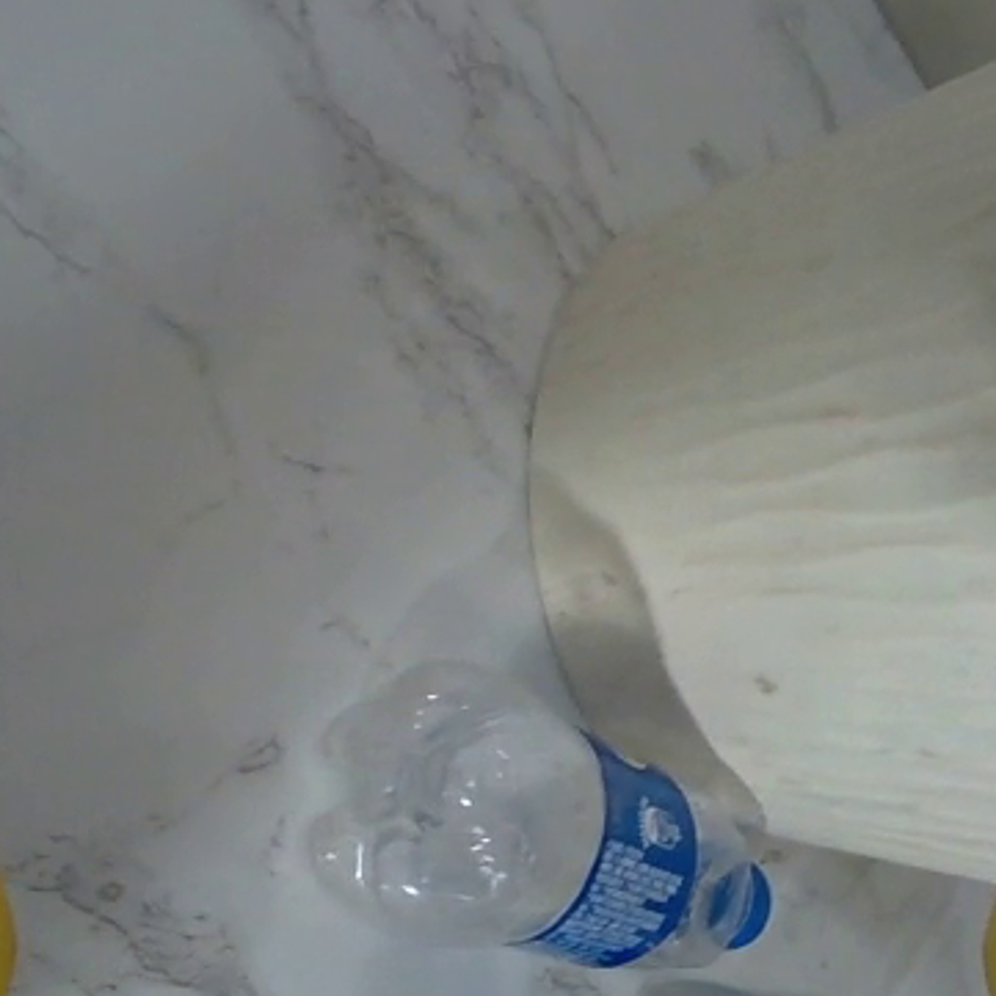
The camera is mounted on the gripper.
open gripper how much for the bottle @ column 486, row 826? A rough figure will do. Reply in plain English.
Something like 53 millimetres.
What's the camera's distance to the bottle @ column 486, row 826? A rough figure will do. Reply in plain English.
It's roughly 228 millimetres from the lens.
